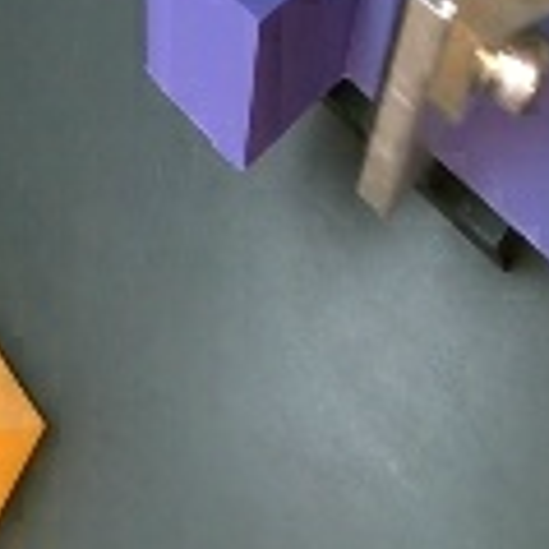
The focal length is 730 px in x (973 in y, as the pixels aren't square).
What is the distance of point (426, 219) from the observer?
0.206 m

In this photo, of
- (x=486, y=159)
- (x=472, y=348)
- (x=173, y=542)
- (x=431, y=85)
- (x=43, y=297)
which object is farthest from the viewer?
(x=43, y=297)

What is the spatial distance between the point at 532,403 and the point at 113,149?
5.50 inches

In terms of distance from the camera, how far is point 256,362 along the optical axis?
220mm

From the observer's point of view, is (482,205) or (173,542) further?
(173,542)

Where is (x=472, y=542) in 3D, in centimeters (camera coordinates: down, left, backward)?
(5.0, -5.0, -19.8)

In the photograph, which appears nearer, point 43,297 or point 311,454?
point 311,454

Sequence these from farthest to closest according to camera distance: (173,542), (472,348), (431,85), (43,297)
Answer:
(43,297), (173,542), (472,348), (431,85)

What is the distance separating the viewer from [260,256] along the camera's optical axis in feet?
0.725

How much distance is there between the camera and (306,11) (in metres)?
0.134

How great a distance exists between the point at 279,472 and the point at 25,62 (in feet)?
0.468

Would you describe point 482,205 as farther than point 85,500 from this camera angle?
No

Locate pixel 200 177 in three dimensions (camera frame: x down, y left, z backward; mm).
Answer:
(-23, 24, -229)

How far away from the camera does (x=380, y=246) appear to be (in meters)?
0.210

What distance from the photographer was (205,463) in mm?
223

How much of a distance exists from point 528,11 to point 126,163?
0.154 metres

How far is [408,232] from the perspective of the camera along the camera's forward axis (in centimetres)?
20.7

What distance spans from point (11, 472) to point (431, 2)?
0.590ft

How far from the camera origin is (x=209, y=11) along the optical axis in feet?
0.430

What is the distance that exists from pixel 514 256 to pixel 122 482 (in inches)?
5.00

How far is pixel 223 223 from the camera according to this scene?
0.226m

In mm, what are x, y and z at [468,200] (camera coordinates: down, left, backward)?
(-12, -41, -159)

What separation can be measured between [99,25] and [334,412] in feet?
0.418
